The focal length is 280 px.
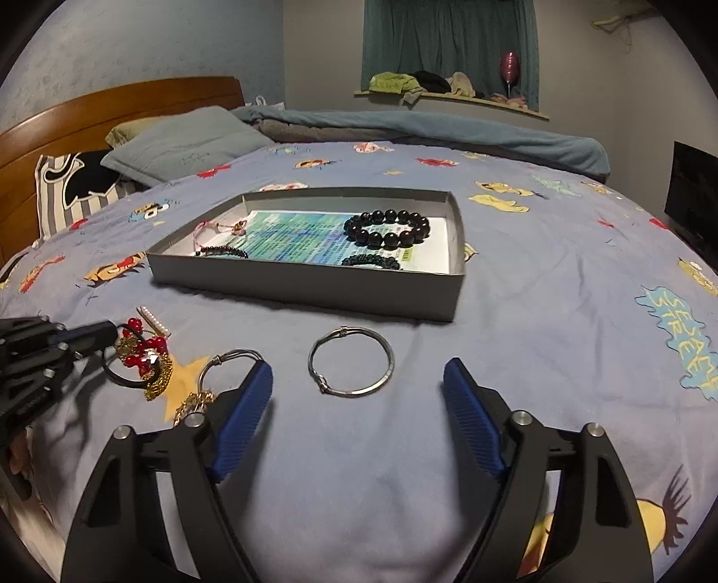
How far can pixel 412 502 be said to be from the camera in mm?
81

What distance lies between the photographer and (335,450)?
0.104 metres

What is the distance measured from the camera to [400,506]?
0.265 feet

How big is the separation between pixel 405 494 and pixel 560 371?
0.108 meters

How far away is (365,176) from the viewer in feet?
1.748

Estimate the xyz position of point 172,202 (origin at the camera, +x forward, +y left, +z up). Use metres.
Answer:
(0.470, 0.386, 0.194)

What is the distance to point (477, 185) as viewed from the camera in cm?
47.0

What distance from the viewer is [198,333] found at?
0.558 ft

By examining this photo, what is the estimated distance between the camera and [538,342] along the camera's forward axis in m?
0.142

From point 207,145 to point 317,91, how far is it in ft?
5.400

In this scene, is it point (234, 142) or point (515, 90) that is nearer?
point (234, 142)

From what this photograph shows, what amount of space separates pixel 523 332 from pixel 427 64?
9.480 ft

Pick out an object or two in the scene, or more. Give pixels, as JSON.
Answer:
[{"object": "silver bangle", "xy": [351, 368]}]

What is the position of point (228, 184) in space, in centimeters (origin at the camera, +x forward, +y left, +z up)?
(54.1, 28.5, 24.6)

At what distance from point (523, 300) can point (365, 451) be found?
0.154 metres

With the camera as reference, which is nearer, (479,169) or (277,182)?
(277,182)

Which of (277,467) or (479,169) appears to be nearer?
(277,467)

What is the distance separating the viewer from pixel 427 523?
0.241 ft
